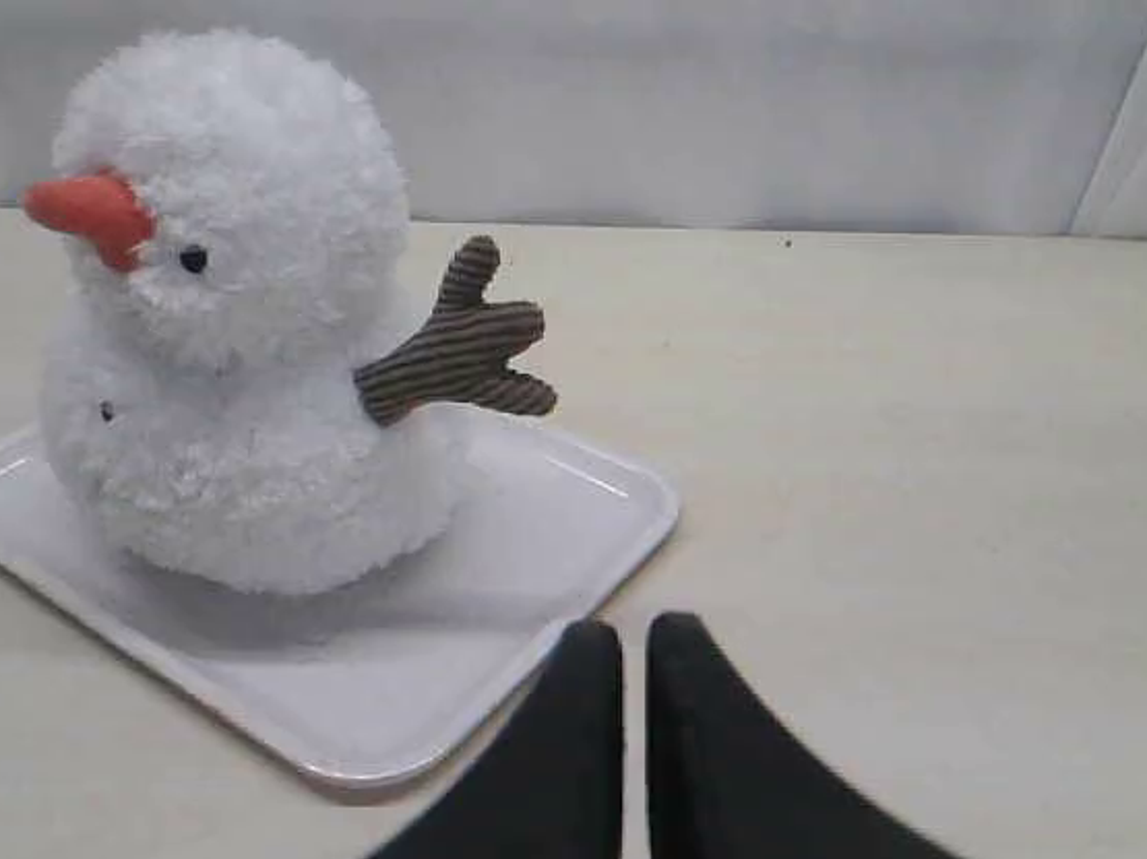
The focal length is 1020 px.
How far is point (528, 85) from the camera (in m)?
0.653
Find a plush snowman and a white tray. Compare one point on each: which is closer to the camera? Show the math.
Plush snowman: at (253, 428), depth ≈ 31.7 cm
White tray: at (368, 680), depth ≈ 35.2 cm
Depths: 31.7 < 35.2
Closer to the camera: plush snowman
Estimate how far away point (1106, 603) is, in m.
0.402
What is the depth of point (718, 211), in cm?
70.4
